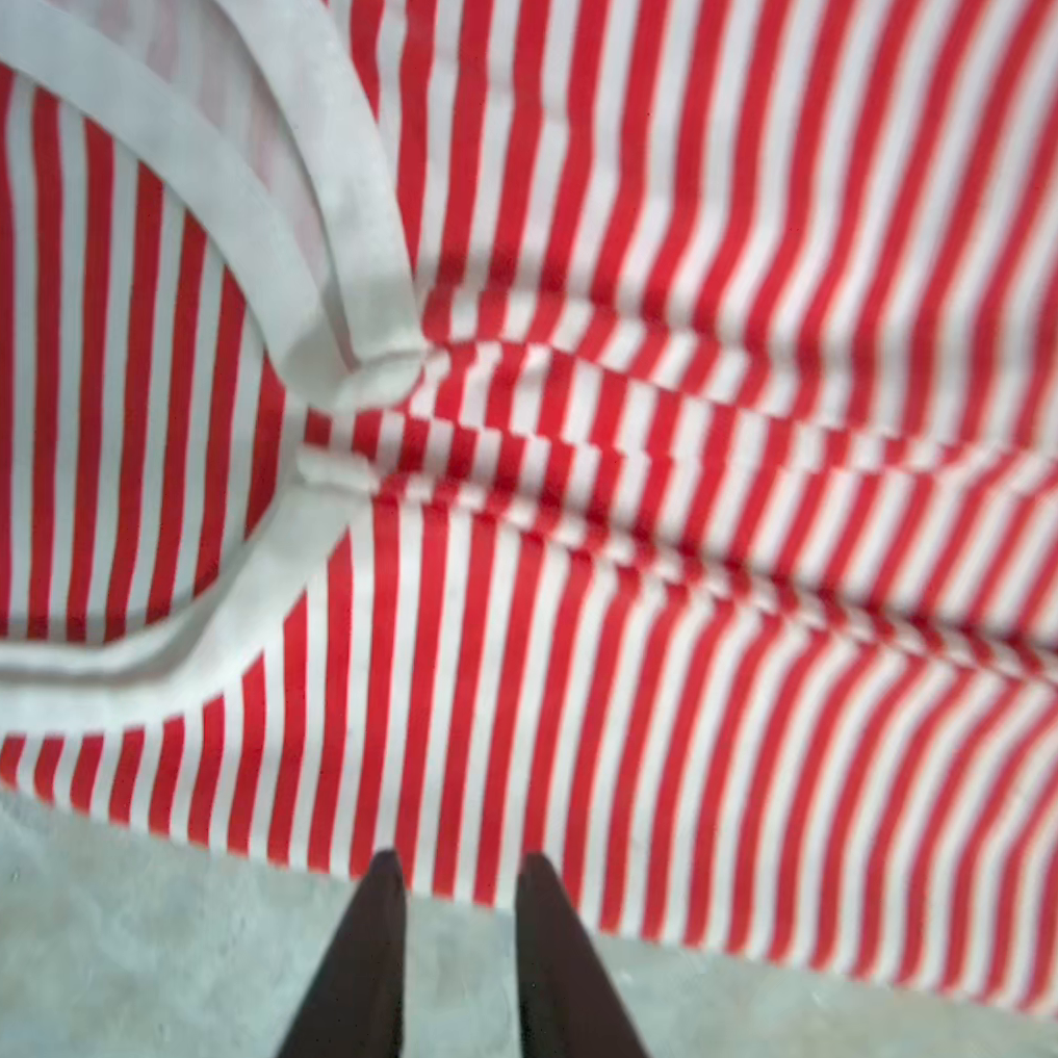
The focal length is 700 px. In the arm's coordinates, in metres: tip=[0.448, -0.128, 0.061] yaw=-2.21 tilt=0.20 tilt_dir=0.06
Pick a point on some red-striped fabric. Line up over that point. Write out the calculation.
Red-striped fabric: pixel (896, 585)
Going straight down, the gripper lands at: (483, 645)
Gap right in the picture ≈ 0.082 m
Gap up in the picture ≈ 0.016 m
Picture right, in the arm's axes = (cos(yaw), sin(yaw)) = (cos(-2.21), sin(-2.21)) = (-0.597, -0.803)
Picture up, in the arm's axes = (-sin(yaw), cos(yaw)) = (0.803, -0.597)
Move = gap right · picture right + gap up · picture up = 0.082 · (-0.597, -0.803) + 0.016 · (0.803, -0.597) = (-0.036, -0.075) m
New position = tip + move = (0.448, -0.128) + (-0.036, -0.075) = (0.412, -0.203) m
Length of the move = √((-0.036)² + (-0.075)²) = 0.083 m
Lined up to begin with (within 0.02 m)? 0.083 ≥ 0.02, so no
